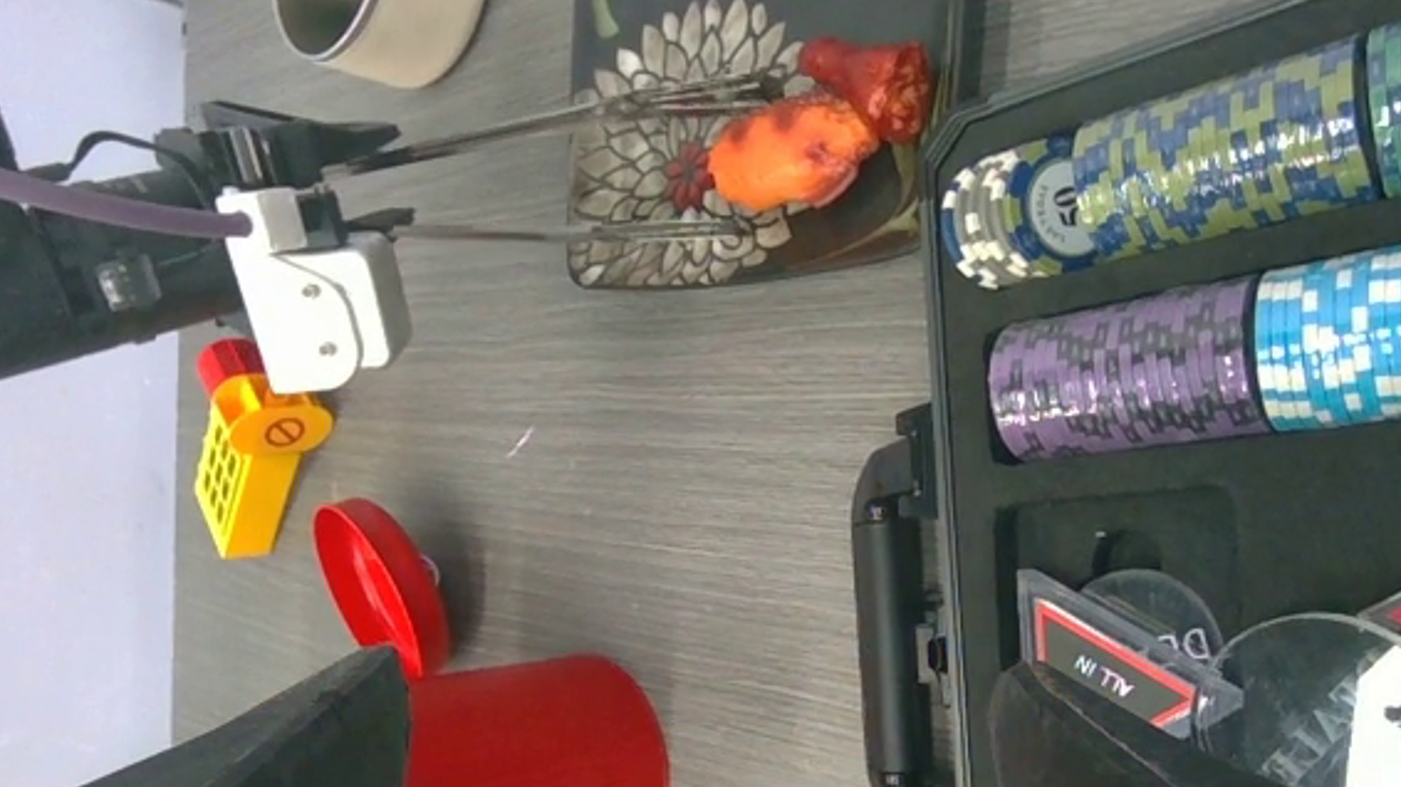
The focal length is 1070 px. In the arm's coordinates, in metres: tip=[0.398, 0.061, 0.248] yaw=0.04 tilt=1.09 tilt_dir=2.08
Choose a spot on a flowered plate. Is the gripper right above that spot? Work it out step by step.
Flowered plate: pixel (696, 13)
Where the gripper would land: (1155, 637)
Offset right in the image ≈ -0.190 m
Offset up in the image ≈ 0.254 m
Image right, in the arm's axes = (cos(yaw), sin(yaw)) = (cos(0.04), sin(0.04)) = (0.999, 0.040)
Image up, in the arm's axes = (-sin(yaw), cos(yaw)) = (-0.040, 0.999)
Move = offset right × image right + offset up × image up = -0.190 × (0.999, 0.040) + 0.254 × (-0.040, 0.999) = (-0.200, 0.246) m
Goal = tip + move = (0.398, 0.061) + (-0.200, 0.246) = (0.198, 0.307) m
Distance to move = √((-0.200)² + 0.246²) = 0.317 m
Lined up (within 0.02 m)? 0.317 ≥ 0.02, so no
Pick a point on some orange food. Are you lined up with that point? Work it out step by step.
Orange food: pixel (793, 149)
Where the gripper would land: (1155, 637)
Offset right in the image ≈ -0.123 m
Offset up in the image ≈ 0.170 m
Image right, in the arm's axes = (cos(yaw), sin(yaw)) = (cos(0.04), sin(0.04)) = (0.999, 0.040)
Image up, in the arm's axes = (-sin(yaw), cos(yaw)) = (-0.040, 0.999)
Move = offset right × image right + offset up × image up = -0.123 × (0.999, 0.040) + 0.170 × (-0.040, 0.999) = (-0.130, 0.165) m
Goal = tip + move = (0.398, 0.061) + (-0.130, 0.165) = (0.268, 0.226) m
Distance to move = √((-0.130)² + 0.165²) = 0.210 m
Lined up (within 0.02 m)? 0.210 ≥ 0.02, so no
